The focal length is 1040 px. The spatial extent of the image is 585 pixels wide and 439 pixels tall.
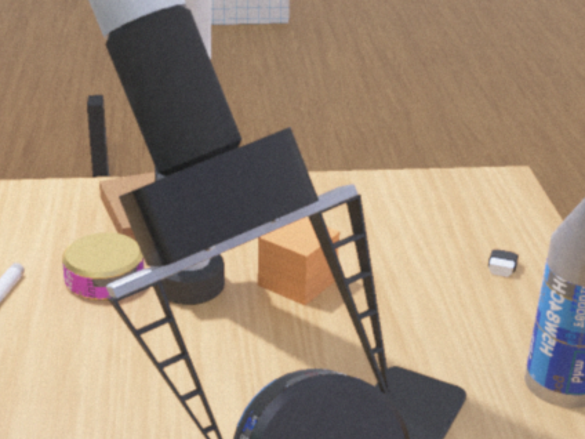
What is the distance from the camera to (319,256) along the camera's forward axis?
1.054 metres

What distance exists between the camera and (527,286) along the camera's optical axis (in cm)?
110.6

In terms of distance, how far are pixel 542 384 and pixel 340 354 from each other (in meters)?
0.187

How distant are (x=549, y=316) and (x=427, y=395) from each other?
0.128 m

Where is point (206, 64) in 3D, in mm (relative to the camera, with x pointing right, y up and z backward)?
(-40, 72, -485)

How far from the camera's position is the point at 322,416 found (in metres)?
0.494

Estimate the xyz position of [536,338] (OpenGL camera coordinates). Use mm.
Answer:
(216, -106, -936)

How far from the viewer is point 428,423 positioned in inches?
35.57

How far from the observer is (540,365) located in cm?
93.6

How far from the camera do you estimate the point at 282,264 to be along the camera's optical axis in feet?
3.467

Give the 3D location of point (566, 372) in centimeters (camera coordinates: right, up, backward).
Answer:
(23.9, -13.4, -92.1)

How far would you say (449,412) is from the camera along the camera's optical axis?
0.917 metres

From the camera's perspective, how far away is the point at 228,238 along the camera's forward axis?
0.474 metres

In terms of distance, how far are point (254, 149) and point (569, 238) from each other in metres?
0.468

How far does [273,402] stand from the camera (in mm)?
490
